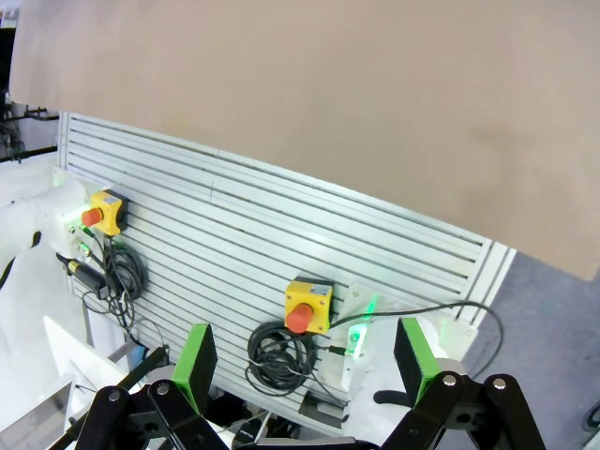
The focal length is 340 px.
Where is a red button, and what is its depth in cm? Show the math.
Position in the image: (298, 319)
Opposite edges: (290, 312), (309, 323)
Size in pixels = √((309 - 290)² + (323 - 312)²) = 22 px
True size ≈ 3.5 cm
Depth = focal length × true size / size in pixels = 340 × 3.5 / 22 = 54.1 cm
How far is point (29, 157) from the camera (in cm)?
83.3
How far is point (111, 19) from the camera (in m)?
0.416
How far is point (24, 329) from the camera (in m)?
0.893
